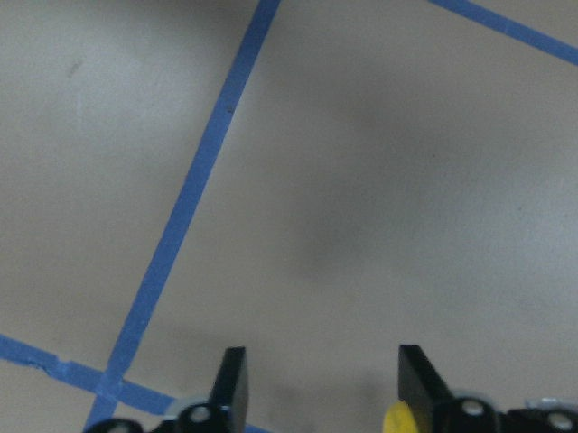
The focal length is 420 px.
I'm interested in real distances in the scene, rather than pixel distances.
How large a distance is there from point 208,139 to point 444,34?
5.36 inches

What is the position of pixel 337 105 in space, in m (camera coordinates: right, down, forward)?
(0.024, -0.057, 0.211)

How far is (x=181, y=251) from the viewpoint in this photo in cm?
19.7

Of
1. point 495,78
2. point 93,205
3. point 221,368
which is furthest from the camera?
point 495,78

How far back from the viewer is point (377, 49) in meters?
0.216

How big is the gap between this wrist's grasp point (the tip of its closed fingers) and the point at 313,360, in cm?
4.0

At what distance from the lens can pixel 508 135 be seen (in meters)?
0.220

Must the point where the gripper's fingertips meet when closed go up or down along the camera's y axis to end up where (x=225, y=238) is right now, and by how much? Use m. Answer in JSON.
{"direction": "up", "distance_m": 0.048}

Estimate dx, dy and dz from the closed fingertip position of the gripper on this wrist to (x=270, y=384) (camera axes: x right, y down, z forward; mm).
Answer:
(-21, 20, 36)

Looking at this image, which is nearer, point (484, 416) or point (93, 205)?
point (484, 416)

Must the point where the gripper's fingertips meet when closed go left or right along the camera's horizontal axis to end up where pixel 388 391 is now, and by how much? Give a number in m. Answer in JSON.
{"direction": "right", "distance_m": 0.035}

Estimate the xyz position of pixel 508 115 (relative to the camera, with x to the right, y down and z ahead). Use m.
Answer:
(0.115, -0.054, 0.221)

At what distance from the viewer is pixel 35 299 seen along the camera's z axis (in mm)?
189

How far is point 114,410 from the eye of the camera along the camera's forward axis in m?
0.188

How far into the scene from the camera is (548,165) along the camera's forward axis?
8.68 inches

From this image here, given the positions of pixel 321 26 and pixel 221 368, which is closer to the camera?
pixel 221 368

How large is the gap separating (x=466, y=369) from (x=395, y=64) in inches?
6.22

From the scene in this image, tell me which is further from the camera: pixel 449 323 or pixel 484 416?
pixel 449 323

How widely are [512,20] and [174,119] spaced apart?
187 millimetres

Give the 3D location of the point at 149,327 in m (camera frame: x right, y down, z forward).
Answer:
(-0.065, 0.051, 0.193)

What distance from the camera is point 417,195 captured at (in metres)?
0.212

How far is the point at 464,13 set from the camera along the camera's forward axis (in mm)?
223

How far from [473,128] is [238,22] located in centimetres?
13.2

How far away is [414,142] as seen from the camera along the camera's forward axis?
8.42 inches

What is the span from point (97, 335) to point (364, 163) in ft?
0.492

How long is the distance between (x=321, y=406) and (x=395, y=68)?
0.565ft

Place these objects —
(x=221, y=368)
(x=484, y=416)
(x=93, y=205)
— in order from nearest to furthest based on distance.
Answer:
(x=484, y=416)
(x=221, y=368)
(x=93, y=205)
